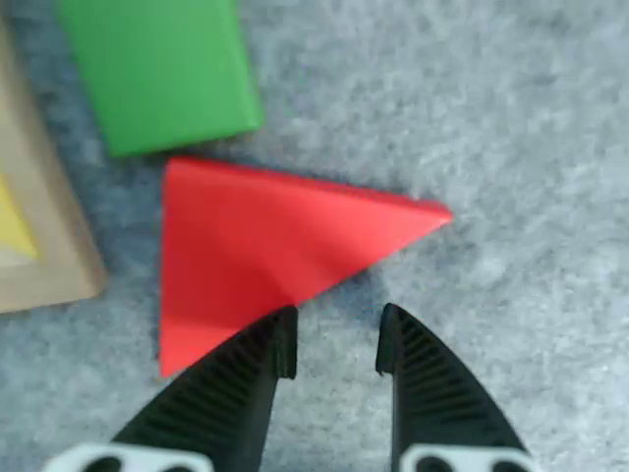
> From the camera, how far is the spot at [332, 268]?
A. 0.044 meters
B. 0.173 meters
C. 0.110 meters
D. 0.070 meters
C
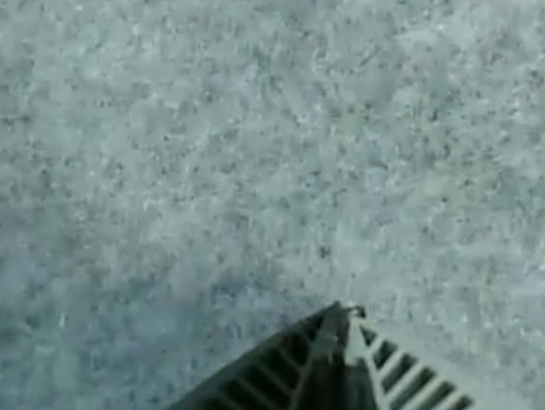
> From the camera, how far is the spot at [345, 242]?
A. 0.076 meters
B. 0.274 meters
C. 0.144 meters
C
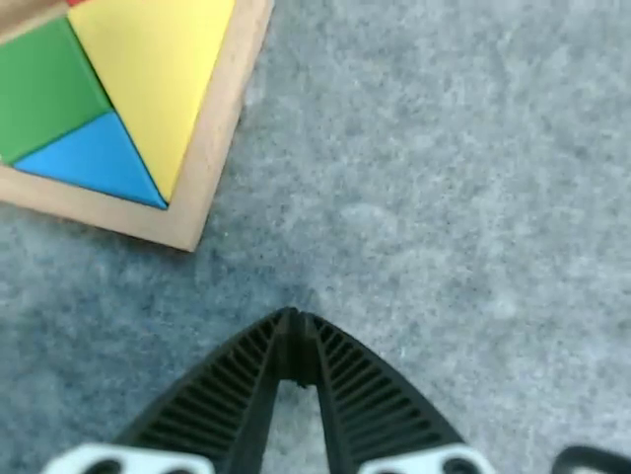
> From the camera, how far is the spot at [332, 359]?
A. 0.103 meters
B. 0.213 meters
A
